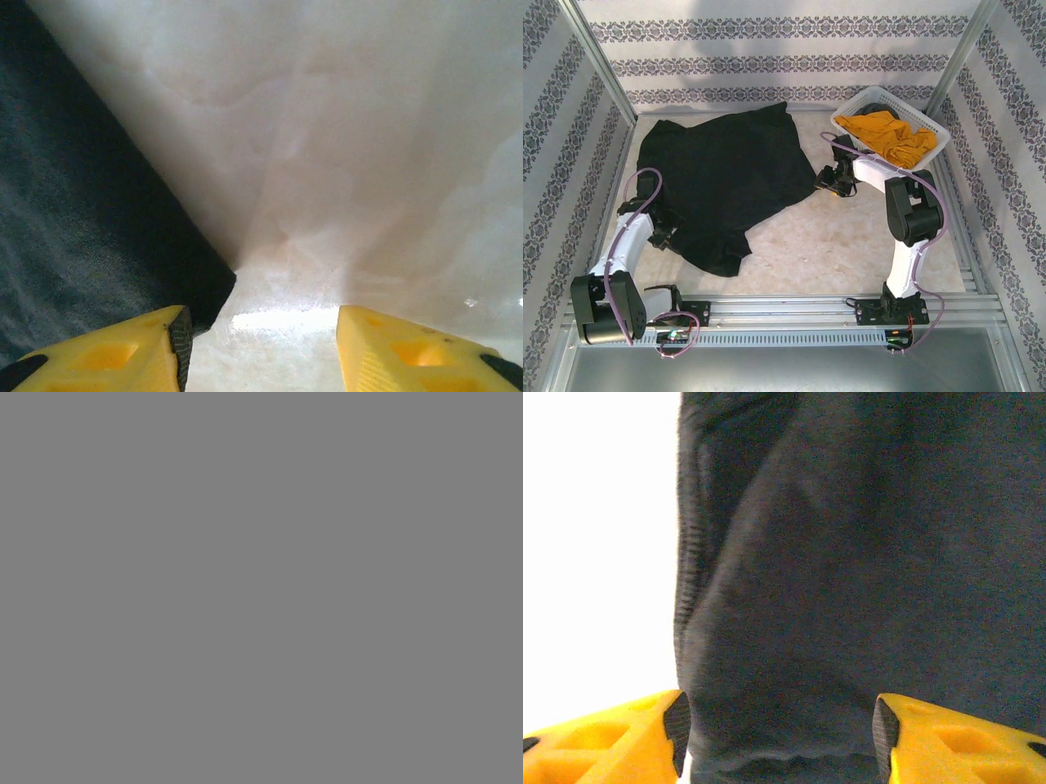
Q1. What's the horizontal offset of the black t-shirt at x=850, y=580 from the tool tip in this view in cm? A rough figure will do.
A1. Right by 3 cm

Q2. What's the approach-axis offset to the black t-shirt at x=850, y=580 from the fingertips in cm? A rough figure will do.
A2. Approx. 6 cm

